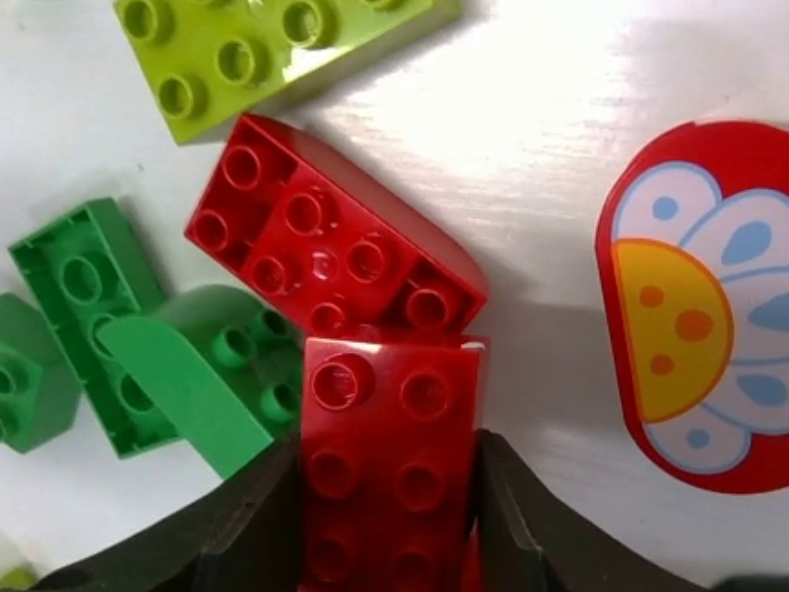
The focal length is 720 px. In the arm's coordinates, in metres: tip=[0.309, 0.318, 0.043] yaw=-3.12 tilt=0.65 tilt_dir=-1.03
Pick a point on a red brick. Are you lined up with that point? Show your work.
Red brick: at (385, 529)
Spot straight below the gripper: (390, 450)
Error right in the image ≈ 0.009 m
Error up in the image ≈ -0.004 m
Image right, in the arm's axes = (cos(yaw), sin(yaw)) = (cos(-3.12), sin(-3.12)) = (-1.000, -0.022)
Image up, in the arm's axes = (-sin(yaw), cos(yaw)) = (0.022, -1.000)
Move = error right × image right + error up × image up = 0.009 × (-1.000, -0.022) + (-0.004) × (0.022, -1.000) = (-0.009, 0.004) m
New position = tip + move = (0.309, 0.318) + (-0.009, 0.004) = (0.300, 0.322) m
Length of the move = √((-0.009)² + 0.004²) = 0.010 m
Lined up (within 0.02 m)? 0.010 < 0.02, so yes
